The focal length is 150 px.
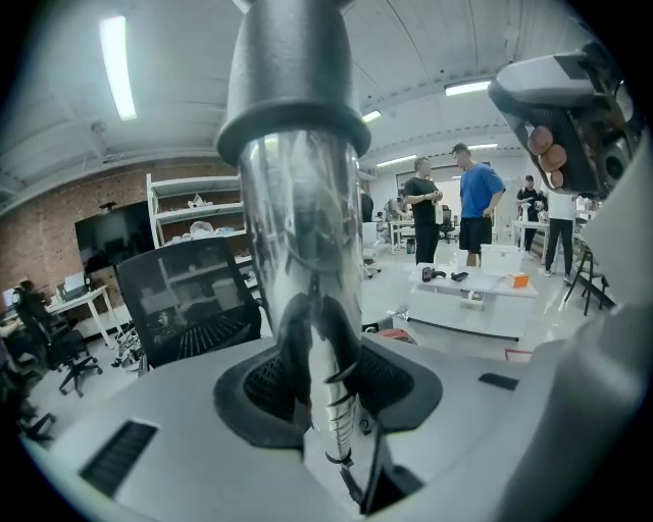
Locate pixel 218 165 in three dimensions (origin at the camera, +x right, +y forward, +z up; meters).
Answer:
(-2.128, 2.450, 1.872)

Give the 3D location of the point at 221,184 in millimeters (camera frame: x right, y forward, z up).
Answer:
(-1771, 2206, 1289)

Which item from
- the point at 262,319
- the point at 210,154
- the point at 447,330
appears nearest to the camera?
the point at 447,330

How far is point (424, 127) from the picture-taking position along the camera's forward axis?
8.791 ft

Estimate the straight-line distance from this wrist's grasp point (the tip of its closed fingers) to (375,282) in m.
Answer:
2.500

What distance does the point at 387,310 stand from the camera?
1.684 m

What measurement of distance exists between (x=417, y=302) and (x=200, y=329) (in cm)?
162.3

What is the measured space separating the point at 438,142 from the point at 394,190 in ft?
9.638

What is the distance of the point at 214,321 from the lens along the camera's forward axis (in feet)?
1.837

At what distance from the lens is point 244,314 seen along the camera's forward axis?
64.9 centimetres

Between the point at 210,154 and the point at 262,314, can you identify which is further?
the point at 210,154

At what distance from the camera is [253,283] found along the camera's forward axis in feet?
8.354

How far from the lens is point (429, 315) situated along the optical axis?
125.6 cm

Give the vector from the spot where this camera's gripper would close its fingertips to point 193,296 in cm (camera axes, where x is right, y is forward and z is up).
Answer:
(-56.3, 41.5, -10.3)

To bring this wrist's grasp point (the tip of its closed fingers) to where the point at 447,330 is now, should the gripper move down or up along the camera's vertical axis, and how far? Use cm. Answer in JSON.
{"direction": "down", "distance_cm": 60.2}

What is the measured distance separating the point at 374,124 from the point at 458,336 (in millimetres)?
4109

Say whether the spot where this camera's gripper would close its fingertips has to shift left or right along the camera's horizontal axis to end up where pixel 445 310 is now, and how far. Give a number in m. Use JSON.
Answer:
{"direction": "right", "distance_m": 1.058}

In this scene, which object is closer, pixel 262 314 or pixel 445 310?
pixel 445 310

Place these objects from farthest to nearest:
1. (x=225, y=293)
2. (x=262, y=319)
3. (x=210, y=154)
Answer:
(x=210, y=154) > (x=262, y=319) > (x=225, y=293)

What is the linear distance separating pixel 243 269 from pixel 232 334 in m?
2.697

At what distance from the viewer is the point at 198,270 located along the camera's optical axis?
1.865 feet

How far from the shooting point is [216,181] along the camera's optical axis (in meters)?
2.043

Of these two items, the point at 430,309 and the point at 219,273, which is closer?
the point at 219,273

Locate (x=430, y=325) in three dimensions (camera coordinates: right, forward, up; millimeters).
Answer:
(999, 1249, -639)

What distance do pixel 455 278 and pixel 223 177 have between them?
320.1 cm

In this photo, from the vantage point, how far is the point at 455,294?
1.075 metres

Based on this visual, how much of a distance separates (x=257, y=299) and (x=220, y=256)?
0.889 ft
